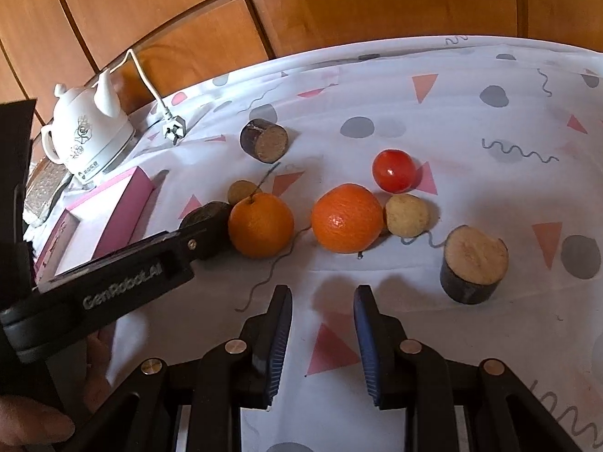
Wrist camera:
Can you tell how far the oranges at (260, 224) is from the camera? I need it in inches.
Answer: 6.1 inches
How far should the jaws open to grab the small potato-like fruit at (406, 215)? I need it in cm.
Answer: 2.5 centimeters
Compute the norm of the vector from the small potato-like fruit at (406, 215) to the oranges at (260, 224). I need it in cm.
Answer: 8.0 centimeters
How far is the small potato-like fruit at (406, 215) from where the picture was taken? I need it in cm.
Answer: 14.3 centimeters
